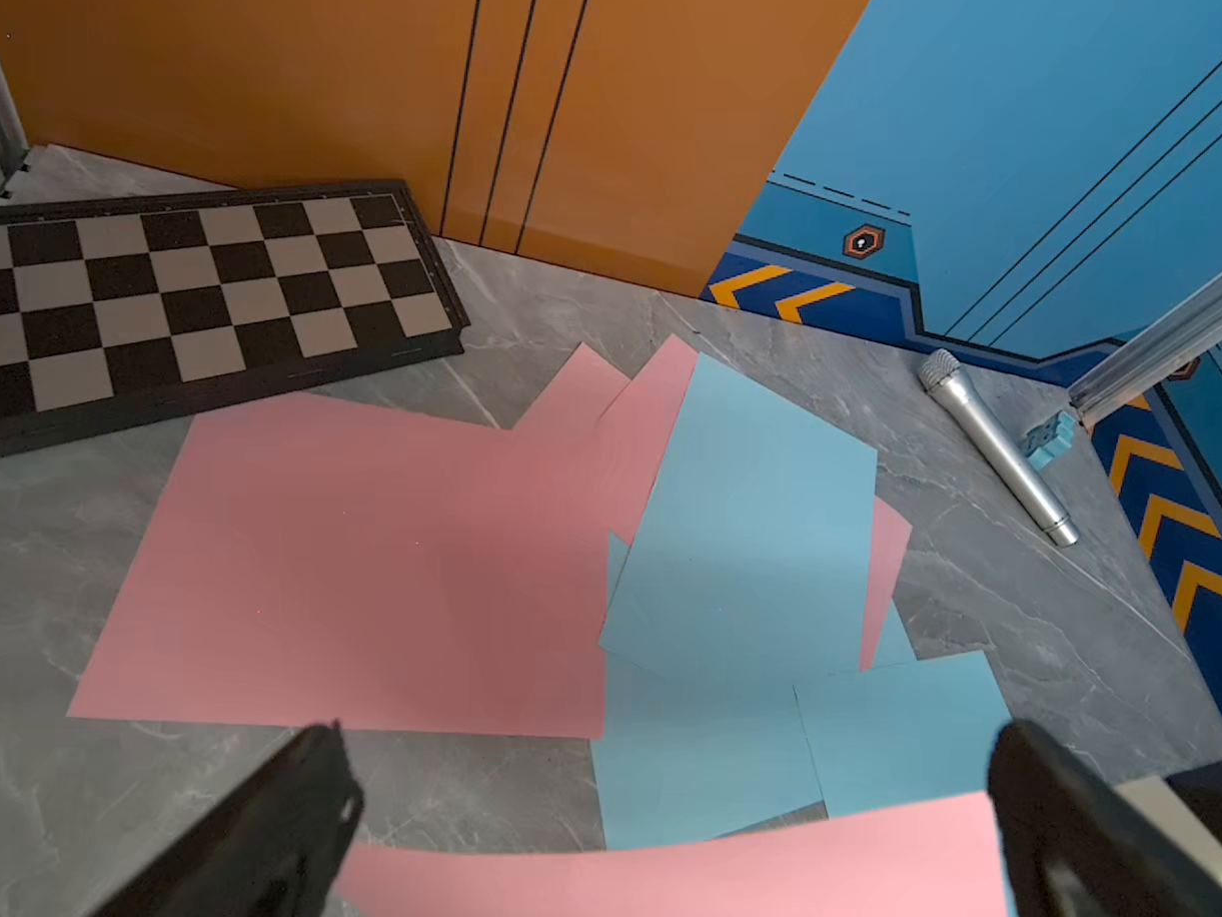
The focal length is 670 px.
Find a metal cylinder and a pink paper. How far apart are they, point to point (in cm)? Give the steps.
Metal cylinder: pixel (946, 381), depth ≈ 75.5 cm
Pink paper: pixel (892, 528), depth ≈ 64.6 cm
Offset across the image ≈ 16.2 cm
Depth offset = 75.5 − 64.6 = 10.9 cm
Total distance = √(offset across the image² + depth offset²) = √(16.2² + 10.9²) = 19.5 cm
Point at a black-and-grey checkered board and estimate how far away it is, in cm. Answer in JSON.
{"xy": [125, 302], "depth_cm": 44.1}
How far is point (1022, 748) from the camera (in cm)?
9.3
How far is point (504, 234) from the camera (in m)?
0.653
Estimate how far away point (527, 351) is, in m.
0.594
